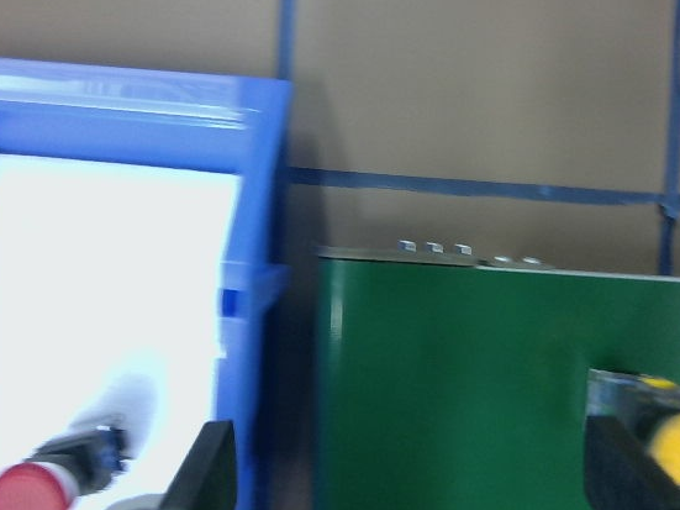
How far to the left or right of where the gripper is pointing is the red button (m)? Answer in a sentence.
Answer:
In the left-right direction, the red button is displaced from the claw by 0.161 m left.
Distance from the jaw tips to the red button along the approach axis (m)? Answer in a sentence.
Answer:
The gripper's remaining advance to be level with the red button is 0.083 m.
